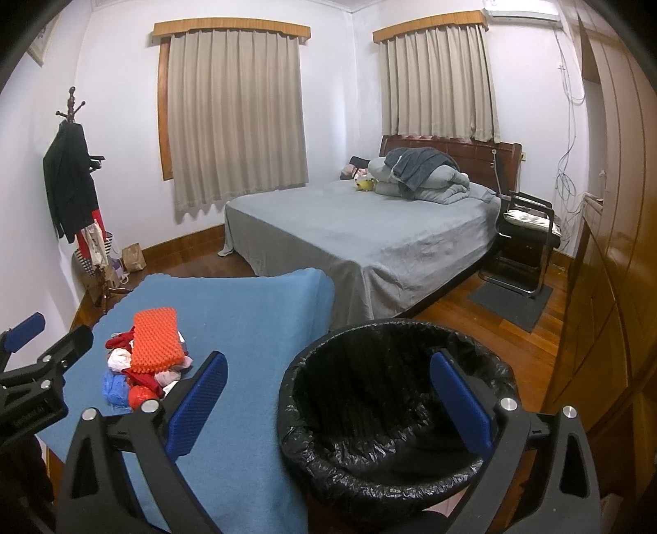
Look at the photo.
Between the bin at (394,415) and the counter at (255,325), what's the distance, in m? 0.33 m.
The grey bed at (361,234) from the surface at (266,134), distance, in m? 2.14 m.
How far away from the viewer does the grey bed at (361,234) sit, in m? 1.04 m.
